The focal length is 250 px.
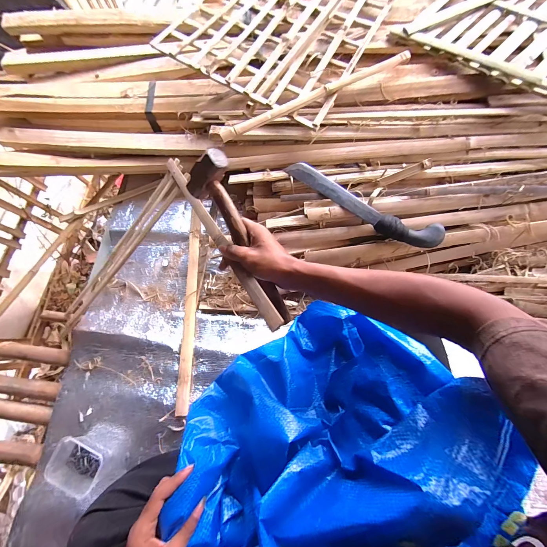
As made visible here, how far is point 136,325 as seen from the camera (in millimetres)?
639

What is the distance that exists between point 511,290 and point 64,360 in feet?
3.463

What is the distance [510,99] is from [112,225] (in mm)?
1068

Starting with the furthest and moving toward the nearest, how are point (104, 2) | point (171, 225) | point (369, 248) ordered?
point (104, 2)
point (171, 225)
point (369, 248)

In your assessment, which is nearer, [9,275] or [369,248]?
[369,248]

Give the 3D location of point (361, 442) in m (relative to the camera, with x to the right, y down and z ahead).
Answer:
(0.130, 0.249, 0.372)

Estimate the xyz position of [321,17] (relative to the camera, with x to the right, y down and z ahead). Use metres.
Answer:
(0.121, -0.650, 0.643)

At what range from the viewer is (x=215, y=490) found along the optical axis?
1.166 feet

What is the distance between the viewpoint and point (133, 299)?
68.2 cm

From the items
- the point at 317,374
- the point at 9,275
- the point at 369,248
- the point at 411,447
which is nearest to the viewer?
the point at 411,447

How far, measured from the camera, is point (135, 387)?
1.909ft

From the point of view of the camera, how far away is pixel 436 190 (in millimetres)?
568

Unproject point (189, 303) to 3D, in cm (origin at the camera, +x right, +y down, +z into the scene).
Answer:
(-21.6, 7.6, 64.9)

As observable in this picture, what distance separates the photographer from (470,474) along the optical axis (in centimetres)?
25.6

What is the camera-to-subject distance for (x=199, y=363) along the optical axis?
1.940 ft

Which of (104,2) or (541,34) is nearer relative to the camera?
(541,34)

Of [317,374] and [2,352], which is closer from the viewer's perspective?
[317,374]

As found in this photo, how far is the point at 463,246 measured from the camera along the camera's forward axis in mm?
582

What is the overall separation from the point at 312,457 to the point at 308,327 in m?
0.194

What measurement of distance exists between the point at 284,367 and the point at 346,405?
0.108m

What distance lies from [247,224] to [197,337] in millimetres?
362

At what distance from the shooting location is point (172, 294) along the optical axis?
0.680m

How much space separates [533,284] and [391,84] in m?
0.567
